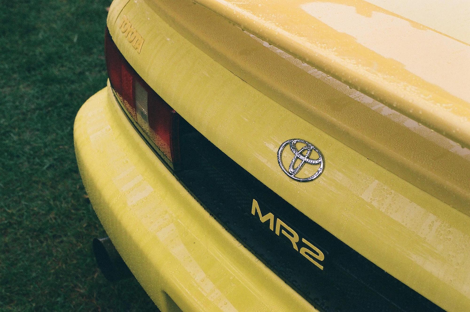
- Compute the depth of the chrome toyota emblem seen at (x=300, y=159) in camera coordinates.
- 1.023 meters
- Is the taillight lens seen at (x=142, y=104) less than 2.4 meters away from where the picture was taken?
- yes
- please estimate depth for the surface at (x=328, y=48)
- 0.944 meters
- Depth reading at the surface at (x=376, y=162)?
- 0.974 meters
